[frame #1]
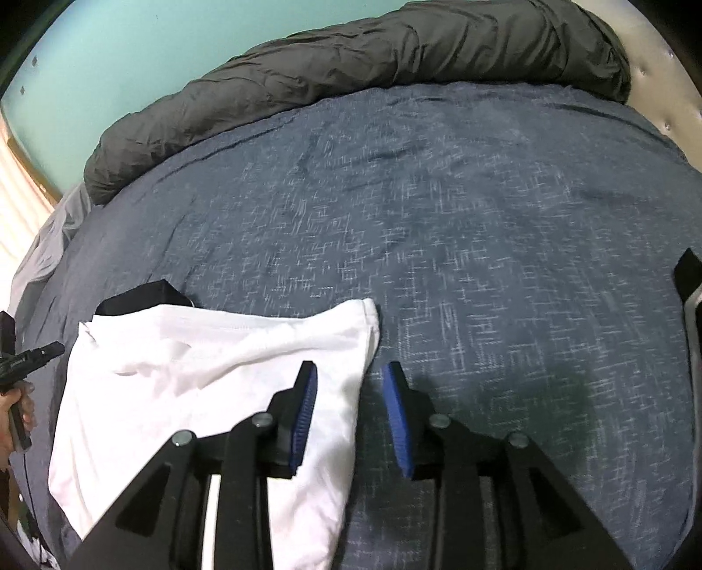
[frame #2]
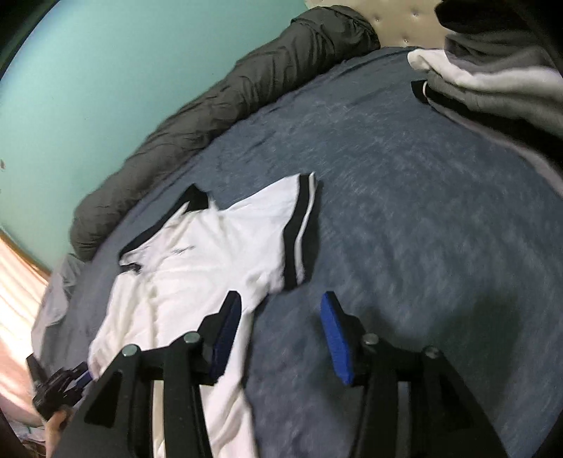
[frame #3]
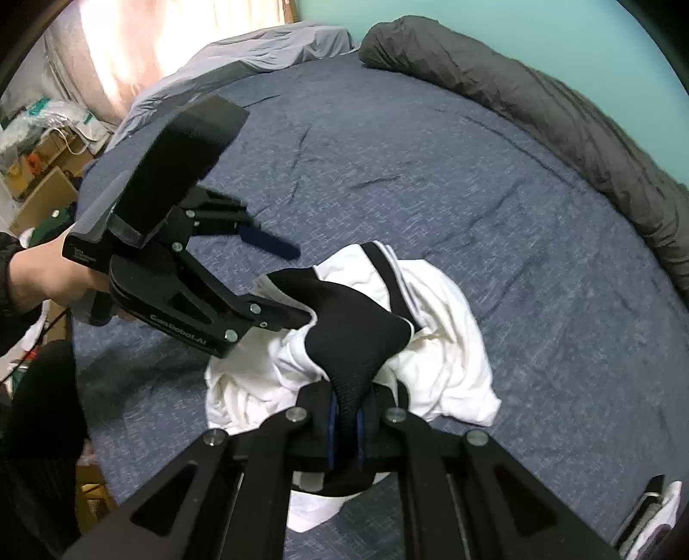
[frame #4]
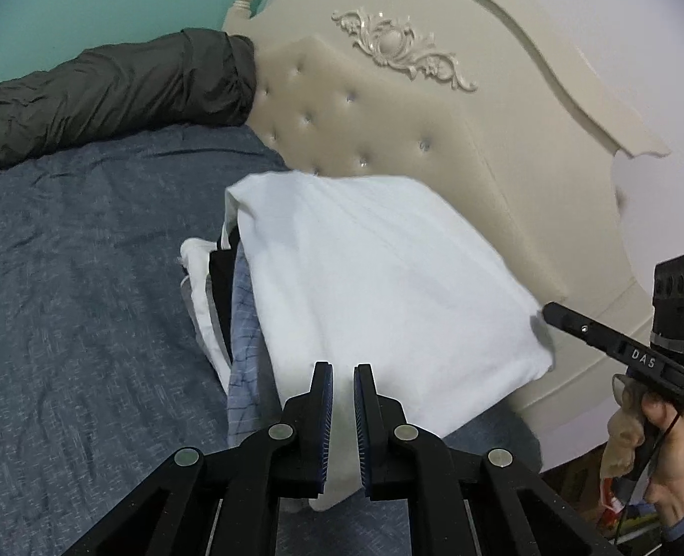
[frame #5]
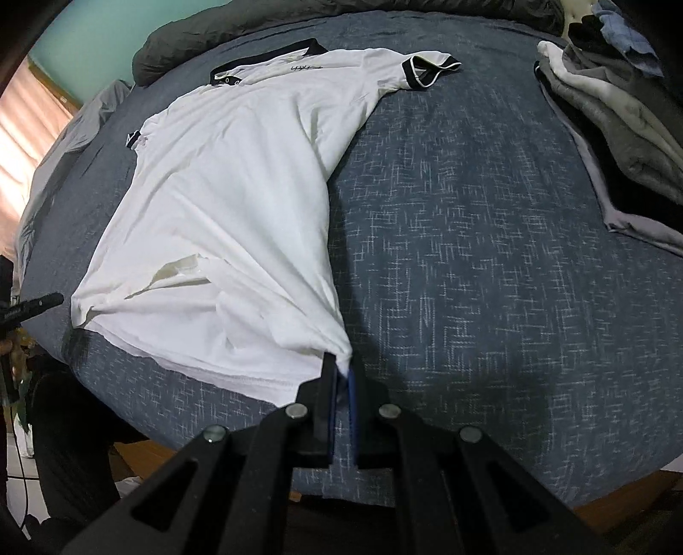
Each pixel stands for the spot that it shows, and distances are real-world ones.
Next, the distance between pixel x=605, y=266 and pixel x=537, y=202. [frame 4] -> approx 6.0 inches
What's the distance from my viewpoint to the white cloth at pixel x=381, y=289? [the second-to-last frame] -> Close to 7.3 inches.
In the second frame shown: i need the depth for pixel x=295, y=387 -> The camera is 5.4 inches from pixel x=295, y=387.
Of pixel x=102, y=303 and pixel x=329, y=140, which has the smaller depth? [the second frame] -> The closer one is pixel x=329, y=140.
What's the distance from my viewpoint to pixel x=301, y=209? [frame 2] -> Pixel x=301, y=209 sits about 9.0 inches away.
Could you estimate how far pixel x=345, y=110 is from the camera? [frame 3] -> The camera is 19.7 inches from pixel x=345, y=110.
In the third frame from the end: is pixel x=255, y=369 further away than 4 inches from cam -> yes
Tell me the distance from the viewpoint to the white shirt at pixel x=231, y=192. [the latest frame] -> The camera is 10.2 inches from the white shirt at pixel x=231, y=192.
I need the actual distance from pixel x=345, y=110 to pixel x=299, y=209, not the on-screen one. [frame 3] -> Somewhere around 14.1 inches.
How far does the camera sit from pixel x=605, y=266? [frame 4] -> I'd estimate 13.6 inches.
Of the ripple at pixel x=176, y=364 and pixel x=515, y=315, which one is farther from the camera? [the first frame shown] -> The more distant is the ripple at pixel x=176, y=364.
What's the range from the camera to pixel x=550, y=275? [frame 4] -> Maybe 16.1 inches.
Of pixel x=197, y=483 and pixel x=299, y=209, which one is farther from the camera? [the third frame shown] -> I think pixel x=299, y=209.
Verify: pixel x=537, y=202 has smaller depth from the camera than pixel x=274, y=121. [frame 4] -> yes
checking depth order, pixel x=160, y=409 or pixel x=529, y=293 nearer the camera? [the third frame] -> Pixel x=160, y=409, by the look of it.
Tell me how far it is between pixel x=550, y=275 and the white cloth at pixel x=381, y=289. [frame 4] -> Somewhere around 15.0 inches.
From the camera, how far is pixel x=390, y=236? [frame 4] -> Roughly 9.0 inches.
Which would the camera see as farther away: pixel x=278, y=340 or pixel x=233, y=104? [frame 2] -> Pixel x=233, y=104 is the more distant one.
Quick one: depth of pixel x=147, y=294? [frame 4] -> Approximately 15.5 inches.
